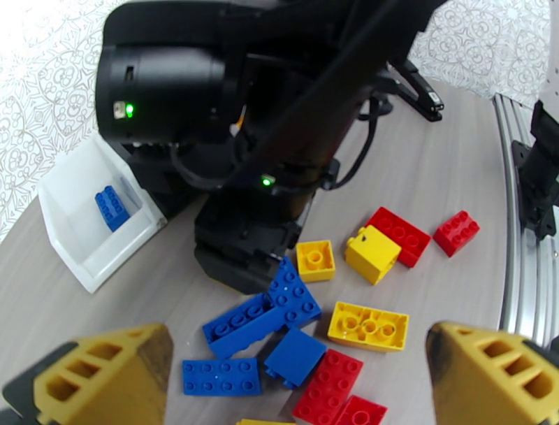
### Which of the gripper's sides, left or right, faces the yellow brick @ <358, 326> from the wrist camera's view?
Right.

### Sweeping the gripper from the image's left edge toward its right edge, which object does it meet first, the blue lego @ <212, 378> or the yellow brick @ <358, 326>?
The blue lego.

